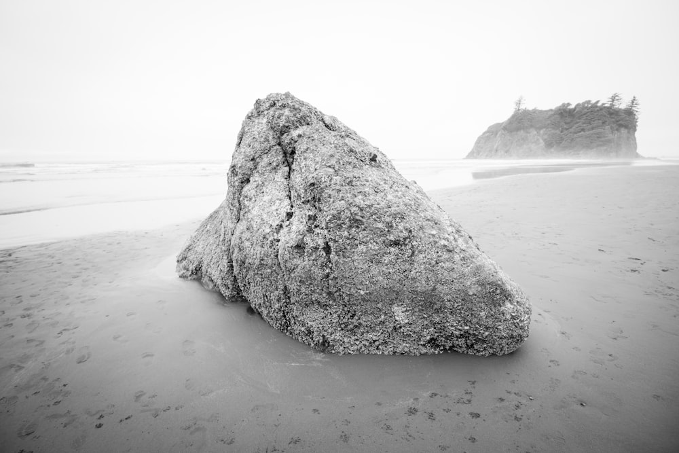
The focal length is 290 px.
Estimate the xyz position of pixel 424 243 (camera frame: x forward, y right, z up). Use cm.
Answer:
(267, 77, -15)

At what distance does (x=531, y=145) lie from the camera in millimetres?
60875

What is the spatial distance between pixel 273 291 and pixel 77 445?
171 centimetres

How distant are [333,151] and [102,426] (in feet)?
9.57

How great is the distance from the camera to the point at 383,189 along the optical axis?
288cm

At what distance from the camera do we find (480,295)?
2.57m

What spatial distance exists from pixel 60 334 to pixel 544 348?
16.3ft

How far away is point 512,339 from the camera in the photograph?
262 cm

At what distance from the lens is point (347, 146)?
3.13 m

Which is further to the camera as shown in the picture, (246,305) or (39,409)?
(246,305)

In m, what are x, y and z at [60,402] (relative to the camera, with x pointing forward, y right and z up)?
(2.31, -2.20, -1.39)

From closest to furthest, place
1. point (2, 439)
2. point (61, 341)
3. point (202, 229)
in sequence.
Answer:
1. point (2, 439)
2. point (61, 341)
3. point (202, 229)

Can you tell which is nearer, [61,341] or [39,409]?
[39,409]

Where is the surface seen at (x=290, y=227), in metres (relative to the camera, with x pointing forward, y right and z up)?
(2.93, -0.49, -0.01)

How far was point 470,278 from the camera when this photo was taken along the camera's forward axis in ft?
8.49

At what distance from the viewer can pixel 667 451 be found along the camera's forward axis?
70.7 inches

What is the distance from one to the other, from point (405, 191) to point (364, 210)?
0.54m

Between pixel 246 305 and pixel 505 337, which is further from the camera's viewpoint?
pixel 246 305

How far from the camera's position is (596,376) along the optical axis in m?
2.38

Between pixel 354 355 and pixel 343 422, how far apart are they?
0.66 meters

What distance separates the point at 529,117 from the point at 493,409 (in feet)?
257

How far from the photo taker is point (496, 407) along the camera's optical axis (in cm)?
217

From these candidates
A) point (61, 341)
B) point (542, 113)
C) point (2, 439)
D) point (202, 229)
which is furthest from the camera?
point (542, 113)
